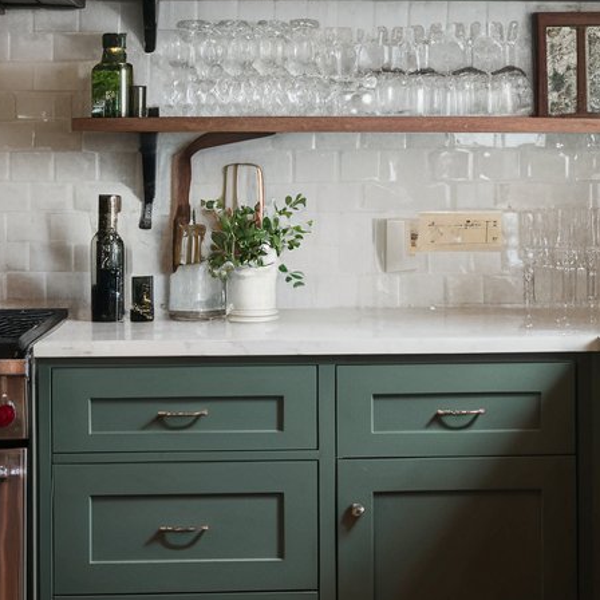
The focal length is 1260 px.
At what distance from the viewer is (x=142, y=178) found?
3.46m

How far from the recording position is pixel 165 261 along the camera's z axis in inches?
138

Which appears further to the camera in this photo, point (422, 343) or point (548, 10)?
point (548, 10)

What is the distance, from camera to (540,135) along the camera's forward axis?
11.5 feet

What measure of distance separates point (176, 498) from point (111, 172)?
1003 millimetres

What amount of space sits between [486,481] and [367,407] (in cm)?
32

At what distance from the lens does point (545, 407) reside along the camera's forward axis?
9.53ft

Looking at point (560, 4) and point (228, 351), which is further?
point (560, 4)

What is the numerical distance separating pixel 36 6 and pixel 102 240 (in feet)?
2.21

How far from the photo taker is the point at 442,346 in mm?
2872

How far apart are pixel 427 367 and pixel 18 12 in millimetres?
1522

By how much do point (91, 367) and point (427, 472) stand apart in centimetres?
80

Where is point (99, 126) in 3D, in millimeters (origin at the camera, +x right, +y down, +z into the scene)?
(-504, -438, 3158)

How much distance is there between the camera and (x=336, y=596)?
116 inches

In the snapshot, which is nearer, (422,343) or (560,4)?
(422,343)

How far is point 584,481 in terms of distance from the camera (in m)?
2.93

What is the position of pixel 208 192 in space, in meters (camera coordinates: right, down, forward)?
(-0.26, -0.30, 3.50)

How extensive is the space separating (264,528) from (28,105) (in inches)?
53.3

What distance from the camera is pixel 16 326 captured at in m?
3.09

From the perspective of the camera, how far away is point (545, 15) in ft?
11.2

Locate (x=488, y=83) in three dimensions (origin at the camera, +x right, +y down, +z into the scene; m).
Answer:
(0.51, -0.58, 3.34)
